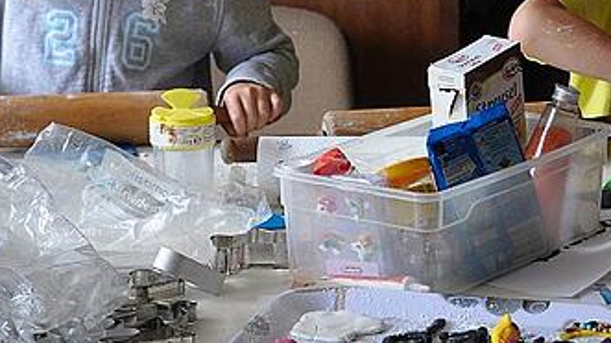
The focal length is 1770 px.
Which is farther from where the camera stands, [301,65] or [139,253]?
[301,65]

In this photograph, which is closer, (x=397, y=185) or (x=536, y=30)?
(x=397, y=185)

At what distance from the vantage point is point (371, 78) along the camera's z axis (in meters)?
2.99

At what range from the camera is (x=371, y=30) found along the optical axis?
2979mm

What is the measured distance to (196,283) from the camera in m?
1.62

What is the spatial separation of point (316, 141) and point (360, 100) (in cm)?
94

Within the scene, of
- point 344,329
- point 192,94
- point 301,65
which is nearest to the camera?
point 344,329

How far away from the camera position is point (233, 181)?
193 cm

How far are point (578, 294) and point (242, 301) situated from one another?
0.31 metres

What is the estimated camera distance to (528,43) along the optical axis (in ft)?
7.19

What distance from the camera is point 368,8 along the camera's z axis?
298 centimetres

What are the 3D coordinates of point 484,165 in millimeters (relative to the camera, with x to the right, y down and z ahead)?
(165, -6, 1629)

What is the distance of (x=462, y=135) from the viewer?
1612 mm

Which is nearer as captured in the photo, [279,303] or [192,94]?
[279,303]

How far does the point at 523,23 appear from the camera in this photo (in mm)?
2194

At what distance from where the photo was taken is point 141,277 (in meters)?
1.62

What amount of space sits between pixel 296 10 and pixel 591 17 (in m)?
0.66

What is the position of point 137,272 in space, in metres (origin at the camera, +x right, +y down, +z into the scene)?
(-0.15, 0.09, 1.63)

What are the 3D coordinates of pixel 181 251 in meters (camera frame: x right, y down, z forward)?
(-0.12, 0.08, 1.72)

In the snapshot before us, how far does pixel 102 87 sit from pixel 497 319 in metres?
1.02

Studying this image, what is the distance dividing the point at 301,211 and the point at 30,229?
0.83 feet

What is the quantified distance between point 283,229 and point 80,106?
36cm

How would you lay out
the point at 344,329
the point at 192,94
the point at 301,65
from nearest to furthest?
the point at 344,329
the point at 192,94
the point at 301,65
